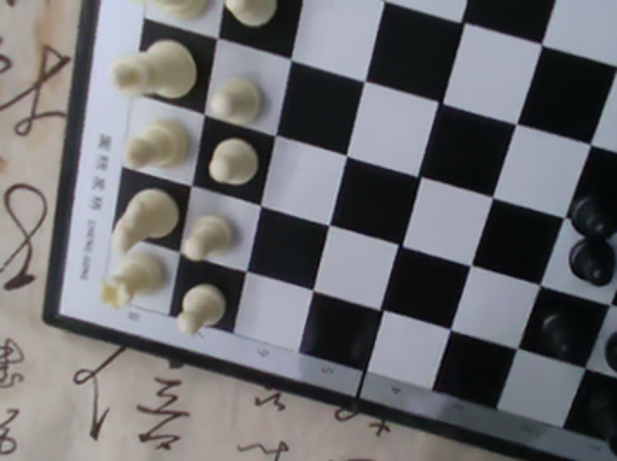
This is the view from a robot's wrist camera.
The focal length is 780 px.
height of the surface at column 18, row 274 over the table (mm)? Approximately 0 millimeters
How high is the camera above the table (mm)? Approximately 250 millimeters
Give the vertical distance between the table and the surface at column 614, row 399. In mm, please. Approximately 18 millimeters
